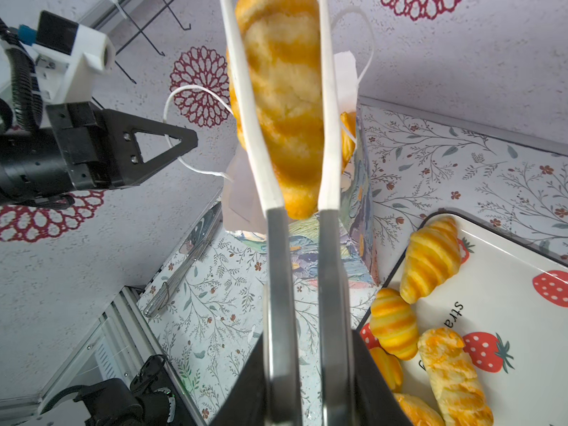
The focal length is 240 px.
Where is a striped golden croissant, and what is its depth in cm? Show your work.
Pixel: (457, 388)
Opposite edges: (432, 388), (475, 371)
Apparent size = √((475 − 432)² + (388 − 371)²) = 46 px
Real size ≈ 5.8 cm
Depth = focal length × real size / apparent size = 240 × 5.8 / 46 = 30.3 cm
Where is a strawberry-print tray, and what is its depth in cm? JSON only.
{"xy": [546, 327], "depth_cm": 32.4}
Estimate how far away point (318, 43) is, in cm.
10.9
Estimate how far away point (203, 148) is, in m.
0.641
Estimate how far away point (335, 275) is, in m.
0.073
